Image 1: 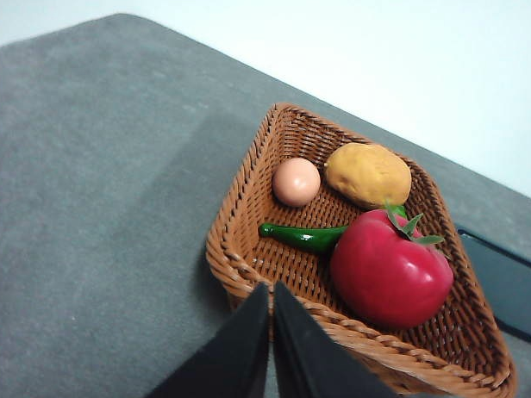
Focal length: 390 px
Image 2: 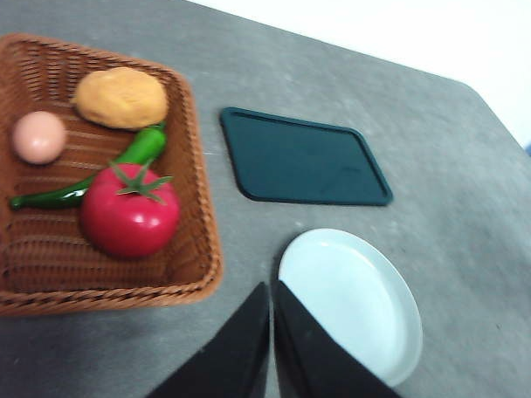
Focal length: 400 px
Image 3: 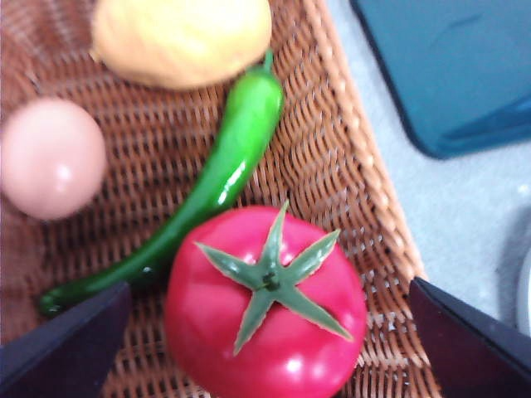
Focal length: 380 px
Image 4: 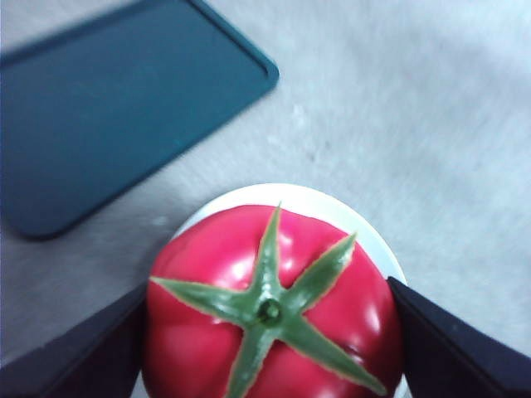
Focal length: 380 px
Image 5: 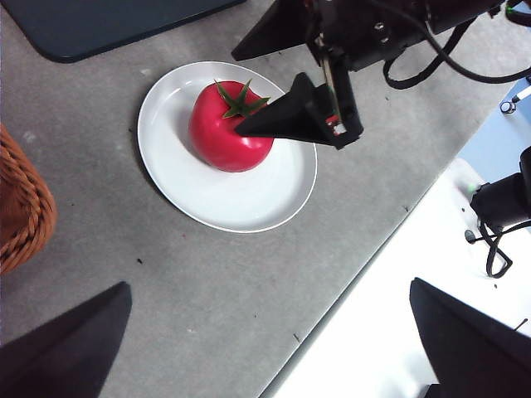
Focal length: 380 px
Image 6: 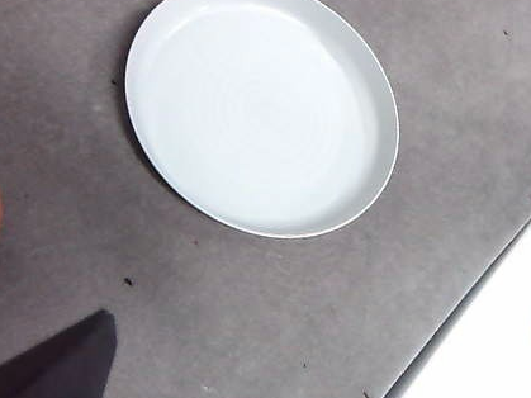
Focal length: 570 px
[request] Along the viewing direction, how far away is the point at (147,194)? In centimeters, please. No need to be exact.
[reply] 35
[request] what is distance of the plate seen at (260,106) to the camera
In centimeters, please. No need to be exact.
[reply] 39
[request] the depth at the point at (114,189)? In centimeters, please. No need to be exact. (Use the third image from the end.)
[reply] 28
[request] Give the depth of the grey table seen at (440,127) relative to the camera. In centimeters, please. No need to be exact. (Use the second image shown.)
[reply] 88
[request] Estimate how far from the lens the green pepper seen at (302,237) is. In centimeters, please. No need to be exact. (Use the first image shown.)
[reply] 31
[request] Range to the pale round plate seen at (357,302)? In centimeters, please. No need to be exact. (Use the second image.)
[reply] 47
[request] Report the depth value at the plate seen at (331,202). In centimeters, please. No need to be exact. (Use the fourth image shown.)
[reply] 31
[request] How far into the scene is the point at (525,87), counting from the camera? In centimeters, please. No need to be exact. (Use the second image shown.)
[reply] 119
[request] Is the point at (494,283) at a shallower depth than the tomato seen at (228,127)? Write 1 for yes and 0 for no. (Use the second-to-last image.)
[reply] 0
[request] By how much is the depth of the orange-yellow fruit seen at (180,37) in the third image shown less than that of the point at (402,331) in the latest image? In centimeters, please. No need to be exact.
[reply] 19
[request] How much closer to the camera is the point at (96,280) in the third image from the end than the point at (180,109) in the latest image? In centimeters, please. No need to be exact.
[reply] 11
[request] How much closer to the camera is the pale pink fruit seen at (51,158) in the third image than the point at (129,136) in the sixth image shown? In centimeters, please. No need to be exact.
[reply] 19
